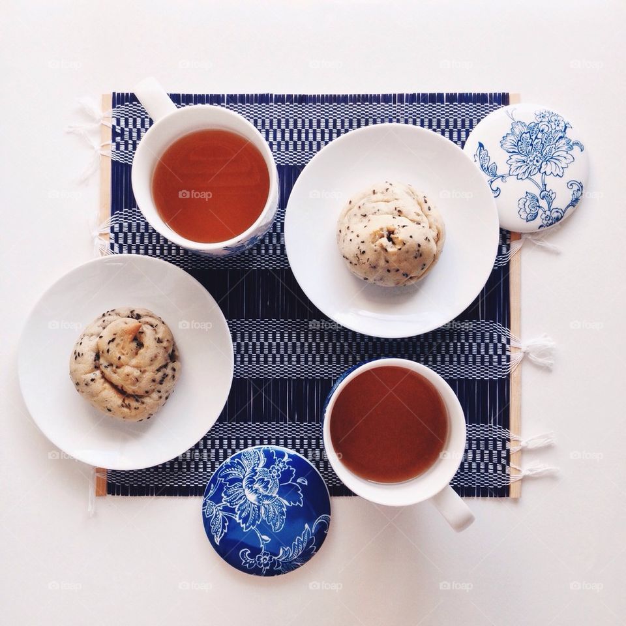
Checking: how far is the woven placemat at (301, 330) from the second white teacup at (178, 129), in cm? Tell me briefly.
approx 16.5 centimetres
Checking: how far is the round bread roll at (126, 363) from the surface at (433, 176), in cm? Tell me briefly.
approx 24.2 centimetres
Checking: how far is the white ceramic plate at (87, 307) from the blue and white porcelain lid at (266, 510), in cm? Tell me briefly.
approx 19.0 centimetres
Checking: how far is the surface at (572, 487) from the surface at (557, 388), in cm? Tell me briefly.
approx 7.2 centimetres
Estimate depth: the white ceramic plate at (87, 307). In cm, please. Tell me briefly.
Depth: 58.5 centimetres.
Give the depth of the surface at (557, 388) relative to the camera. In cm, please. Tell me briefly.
Estimated at 61.3 centimetres.
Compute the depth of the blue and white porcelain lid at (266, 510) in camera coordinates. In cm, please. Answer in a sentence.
I'd say 59.6 centimetres.
